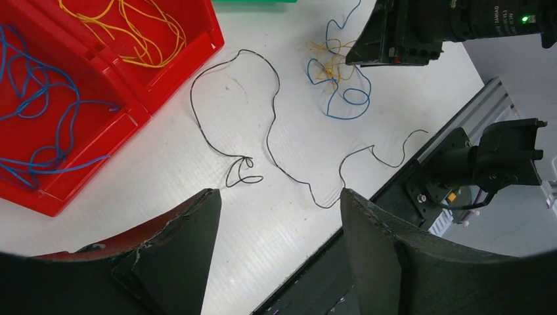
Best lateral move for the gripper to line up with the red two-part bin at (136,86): left.
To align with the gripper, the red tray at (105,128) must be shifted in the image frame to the right.
